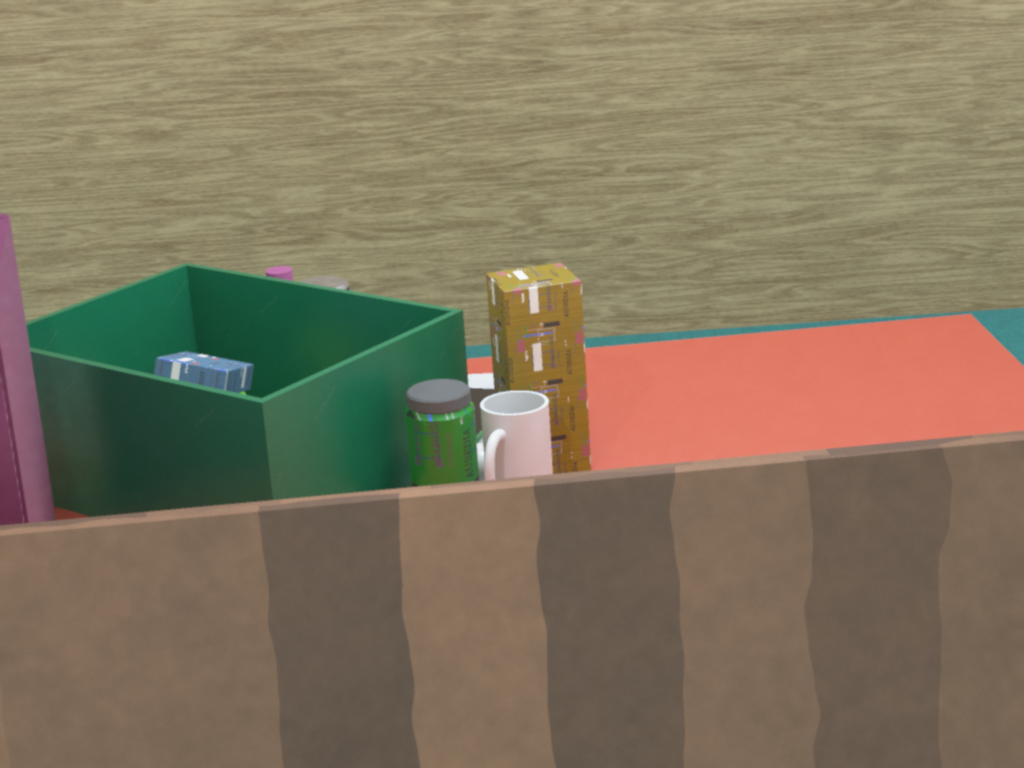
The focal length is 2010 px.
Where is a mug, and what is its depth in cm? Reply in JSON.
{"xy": [516, 435], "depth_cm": 195.0}
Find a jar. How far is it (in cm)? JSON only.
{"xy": [441, 433], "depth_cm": 193.7}
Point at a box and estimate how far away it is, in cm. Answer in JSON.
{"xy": [206, 371], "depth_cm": 206.0}
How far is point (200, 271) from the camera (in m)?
2.266
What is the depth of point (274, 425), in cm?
185.4
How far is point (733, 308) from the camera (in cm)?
471.1
